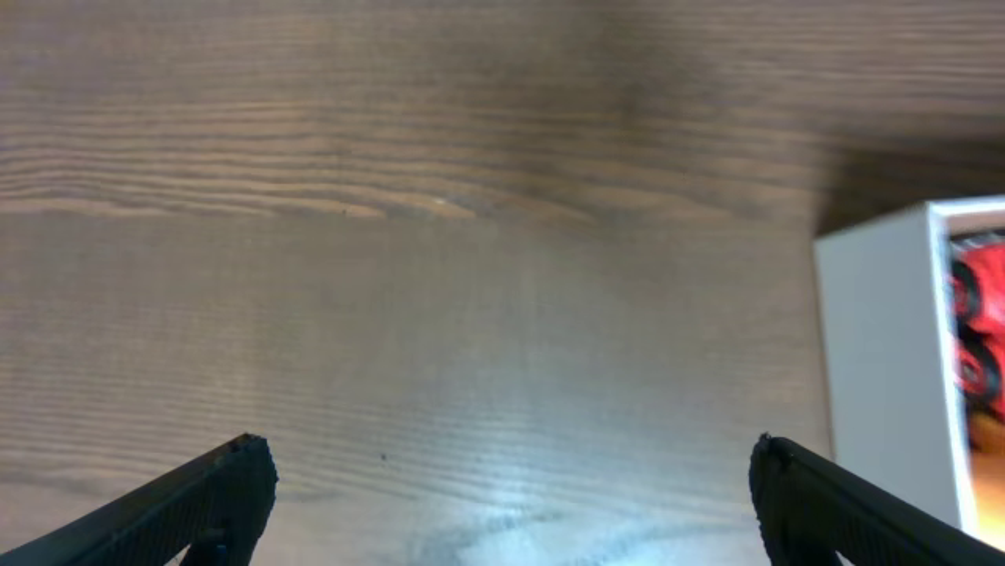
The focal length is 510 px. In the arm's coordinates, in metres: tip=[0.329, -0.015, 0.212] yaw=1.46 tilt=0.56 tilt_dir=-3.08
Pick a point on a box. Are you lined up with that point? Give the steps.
Box: pixel (899, 422)
Spot straight below the gripper: (543, 371)
Gap right in the picture ~ 0.165 m
Gap up in the picture ~ -0.015 m
Picture right, in the arm's axes = (cos(yaw), sin(yaw)) = (cos(1.46), sin(1.46)) = (0.111, 0.994)
Picture up, in the arm's axes = (-sin(yaw), cos(yaw)) = (-0.994, 0.111)
Move = gap right * picture right + gap up * picture up = 0.165 * (0.111, 0.994) + (-0.015) * (-0.994, 0.111) = (0.033, 0.162) m
Goal = tip + move = (0.329, -0.015) + (0.033, 0.162) = (0.362, 0.147) m
Length of the move = sqrt(0.033**2 + 0.162**2) = 0.165 m
Lined up (within 0.02 m)? 0.165 >= 0.02, so no
